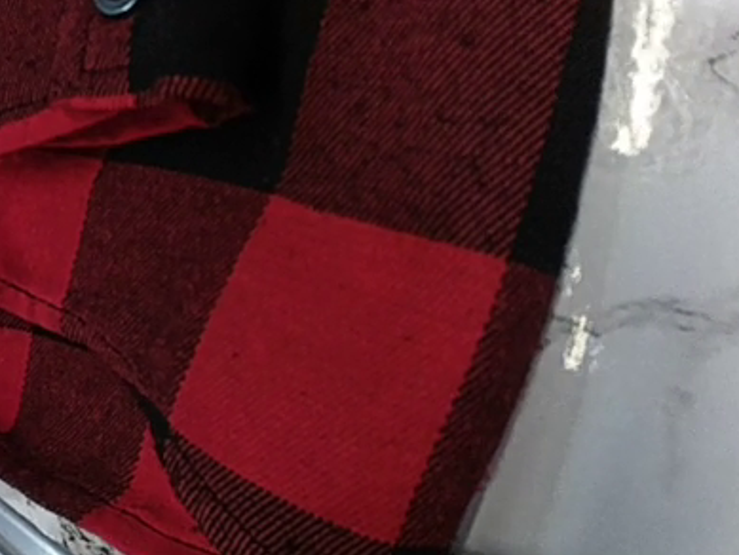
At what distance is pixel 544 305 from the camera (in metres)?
0.09

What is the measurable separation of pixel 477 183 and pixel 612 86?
2.4 centimetres

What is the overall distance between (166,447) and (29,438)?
0.147 feet

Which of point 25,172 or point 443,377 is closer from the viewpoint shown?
point 443,377

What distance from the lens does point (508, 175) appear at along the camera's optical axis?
83 millimetres

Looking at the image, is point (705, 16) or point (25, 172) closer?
point (705, 16)

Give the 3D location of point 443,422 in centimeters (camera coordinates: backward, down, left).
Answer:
(-8.6, 1.9, -1.0)

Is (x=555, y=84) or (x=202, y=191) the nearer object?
(x=555, y=84)

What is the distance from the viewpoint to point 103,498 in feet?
0.38

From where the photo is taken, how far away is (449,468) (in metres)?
0.09

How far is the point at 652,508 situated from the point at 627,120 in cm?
5.4

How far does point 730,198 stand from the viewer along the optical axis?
0.256ft

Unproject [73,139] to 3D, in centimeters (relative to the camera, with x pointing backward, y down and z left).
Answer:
(-10.5, -2.4, 5.2)

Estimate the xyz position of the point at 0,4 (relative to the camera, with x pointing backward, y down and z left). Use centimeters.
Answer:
(-10.3, -5.2, 6.9)

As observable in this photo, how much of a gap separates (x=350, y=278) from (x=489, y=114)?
1.15 inches

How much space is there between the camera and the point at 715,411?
80 millimetres

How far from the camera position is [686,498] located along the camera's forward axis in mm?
82

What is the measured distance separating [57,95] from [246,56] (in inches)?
1.31

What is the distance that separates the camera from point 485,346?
0.09m

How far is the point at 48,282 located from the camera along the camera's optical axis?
116 millimetres

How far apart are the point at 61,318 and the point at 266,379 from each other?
0.05m
